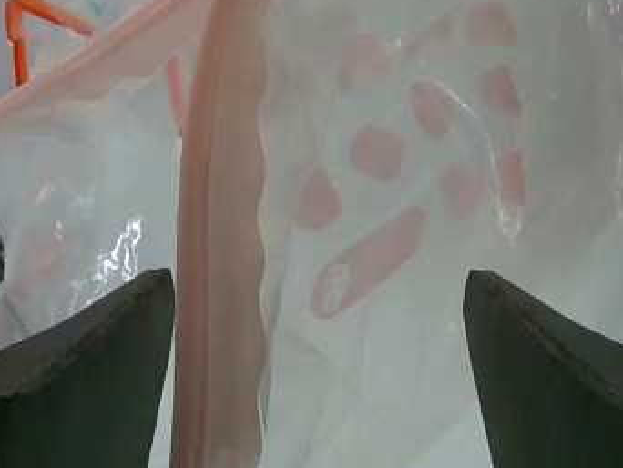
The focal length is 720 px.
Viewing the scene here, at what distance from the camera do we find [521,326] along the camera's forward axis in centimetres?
11.0

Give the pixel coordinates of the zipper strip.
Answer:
(219, 183)

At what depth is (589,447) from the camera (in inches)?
3.33

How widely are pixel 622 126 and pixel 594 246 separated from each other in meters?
0.06

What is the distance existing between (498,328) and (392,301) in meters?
0.26

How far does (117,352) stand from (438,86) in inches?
11.87

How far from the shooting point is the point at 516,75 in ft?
1.16

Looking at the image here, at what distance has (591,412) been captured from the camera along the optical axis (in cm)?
8.4

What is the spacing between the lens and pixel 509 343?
0.379 ft

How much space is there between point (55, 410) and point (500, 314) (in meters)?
0.07

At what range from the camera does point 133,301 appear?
117 millimetres

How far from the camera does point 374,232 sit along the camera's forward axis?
1.275 feet

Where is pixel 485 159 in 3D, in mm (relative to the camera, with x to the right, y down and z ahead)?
(87, -37, 356)

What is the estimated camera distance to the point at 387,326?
1.254 ft

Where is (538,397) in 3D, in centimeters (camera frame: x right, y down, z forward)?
(3.2, 2.3, 10.2)
